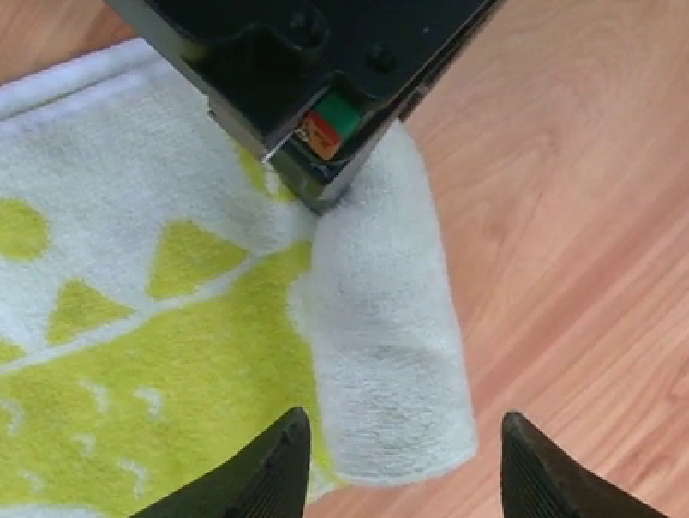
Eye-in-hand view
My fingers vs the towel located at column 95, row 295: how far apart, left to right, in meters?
left 0.083
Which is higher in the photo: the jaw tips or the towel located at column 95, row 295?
the towel located at column 95, row 295
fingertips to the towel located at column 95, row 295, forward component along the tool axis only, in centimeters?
4.3
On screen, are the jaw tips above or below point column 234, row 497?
above
